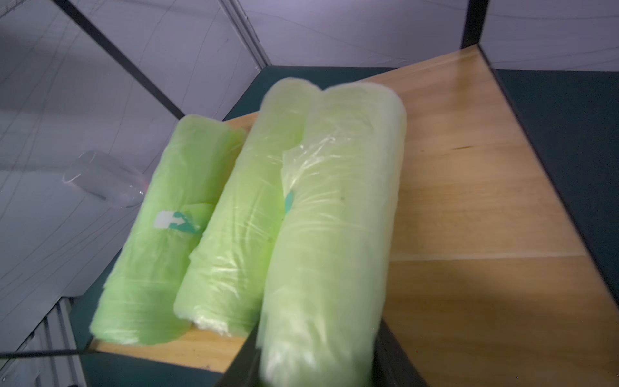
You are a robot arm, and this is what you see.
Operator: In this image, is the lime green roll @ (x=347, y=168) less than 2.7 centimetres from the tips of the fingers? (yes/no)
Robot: no
